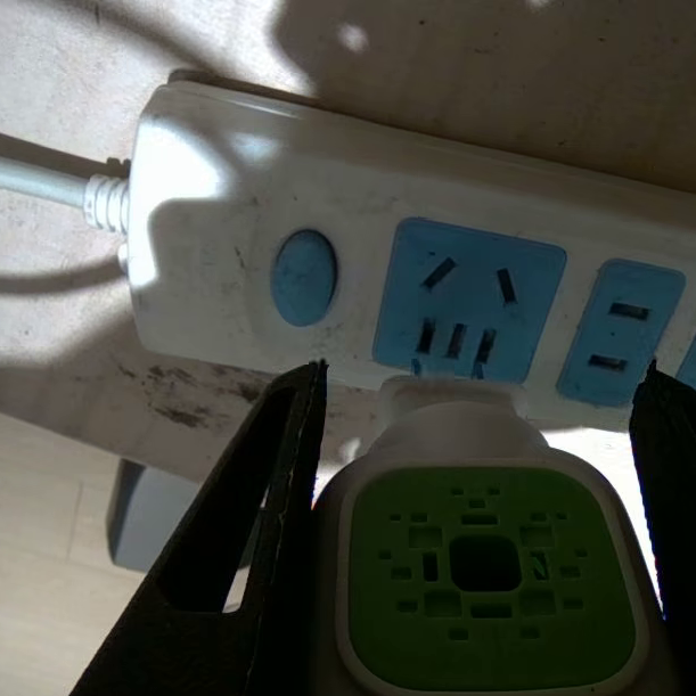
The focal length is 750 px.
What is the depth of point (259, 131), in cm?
14.1
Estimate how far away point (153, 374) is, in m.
0.200
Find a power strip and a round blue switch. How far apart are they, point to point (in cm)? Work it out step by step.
Power strip: at (390, 252), depth ~ 14.9 cm
Round blue switch: at (304, 271), depth ~ 15.2 cm
Offset across the image ~ 1.8 cm
Depth offset = 15.2 - 14.9 = 0.3 cm
Straight-line distance = sqrt(offset across the image**2 + depth offset**2) = sqrt(1.8**2 + 0.3**2) = 1.8 cm
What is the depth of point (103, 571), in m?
1.381
